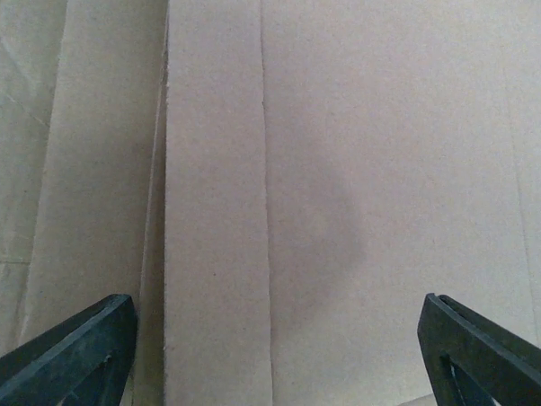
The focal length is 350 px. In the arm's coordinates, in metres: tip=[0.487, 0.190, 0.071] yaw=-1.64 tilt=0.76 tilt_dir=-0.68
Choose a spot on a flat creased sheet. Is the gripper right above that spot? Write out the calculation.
Flat creased sheet: at (364, 154)
Where the gripper would land: (276, 316)
Gap right in the image ≈ 0.039 m
Gap up in the image ≈ 0.052 m
Image right, in the arm's axes = (cos(yaw), sin(yaw)) = (cos(-1.64), sin(-1.64)) = (-0.069, -0.998)
Image up, in the arm's axes = (-sin(yaw), cos(yaw)) = (0.998, -0.069)
Move = gap right × image right + gap up × image up = 0.039 × (-0.069, -0.998) + 0.052 × (0.998, -0.069) = (0.049, -0.043) m
Target = tip + move = (0.487, 0.190) + (0.049, -0.043) = (0.536, 0.147) m
Distance to move = √(0.049² + (-0.043)²) = 0.065 m
Lined up (within 0.02 m)? 0.065 ≥ 0.02, so no
